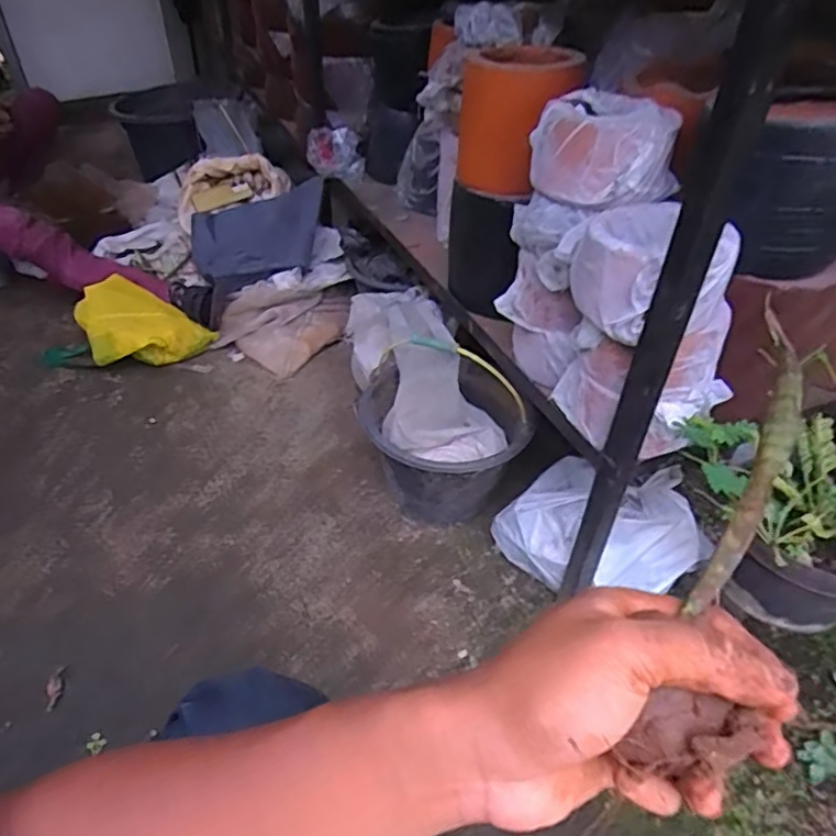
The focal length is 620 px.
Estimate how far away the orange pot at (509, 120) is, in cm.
93.6
